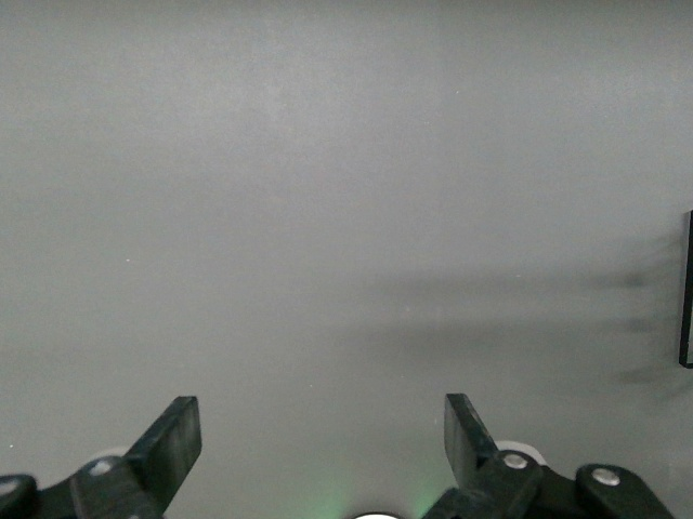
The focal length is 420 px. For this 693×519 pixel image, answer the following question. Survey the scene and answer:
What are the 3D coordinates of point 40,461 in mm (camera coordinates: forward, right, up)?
(662, -491, -313)

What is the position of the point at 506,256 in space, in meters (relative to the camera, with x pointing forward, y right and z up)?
(0.572, 0.214, 0.010)

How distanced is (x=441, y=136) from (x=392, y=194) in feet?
0.315

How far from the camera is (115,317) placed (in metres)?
0.608

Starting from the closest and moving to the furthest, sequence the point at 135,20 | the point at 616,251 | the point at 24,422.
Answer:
the point at 135,20
the point at 616,251
the point at 24,422

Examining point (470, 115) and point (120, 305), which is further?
point (120, 305)

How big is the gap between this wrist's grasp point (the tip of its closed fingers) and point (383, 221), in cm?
42.4

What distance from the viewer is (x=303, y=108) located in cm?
53.9

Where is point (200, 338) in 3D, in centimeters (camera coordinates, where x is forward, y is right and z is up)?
(61.1, -21.7, -10.9)

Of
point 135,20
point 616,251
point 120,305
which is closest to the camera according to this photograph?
point 135,20

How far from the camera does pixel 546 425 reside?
624 mm

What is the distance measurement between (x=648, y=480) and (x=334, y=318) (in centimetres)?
54.4

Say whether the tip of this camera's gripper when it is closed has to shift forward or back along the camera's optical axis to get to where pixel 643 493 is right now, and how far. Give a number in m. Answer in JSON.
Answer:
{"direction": "back", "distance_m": 0.072}

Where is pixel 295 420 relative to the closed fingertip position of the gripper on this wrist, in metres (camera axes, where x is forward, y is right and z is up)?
(0.471, -0.073, -0.175)

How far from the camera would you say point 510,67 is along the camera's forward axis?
1.710 feet

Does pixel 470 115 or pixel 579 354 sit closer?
pixel 470 115

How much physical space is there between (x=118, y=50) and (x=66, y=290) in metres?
0.339

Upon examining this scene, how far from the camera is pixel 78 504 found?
9.4 centimetres

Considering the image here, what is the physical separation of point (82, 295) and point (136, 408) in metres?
0.189

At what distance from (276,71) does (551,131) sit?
36.0 centimetres

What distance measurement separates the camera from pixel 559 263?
0.572 meters

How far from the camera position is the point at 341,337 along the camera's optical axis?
0.604m

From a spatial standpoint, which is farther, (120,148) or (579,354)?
(579,354)

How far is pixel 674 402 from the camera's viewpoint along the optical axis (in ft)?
2.005

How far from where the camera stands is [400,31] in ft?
1.694

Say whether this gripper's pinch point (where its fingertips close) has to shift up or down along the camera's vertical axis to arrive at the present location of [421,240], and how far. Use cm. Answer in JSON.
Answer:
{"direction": "up", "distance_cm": 9.4}

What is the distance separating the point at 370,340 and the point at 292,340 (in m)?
0.113
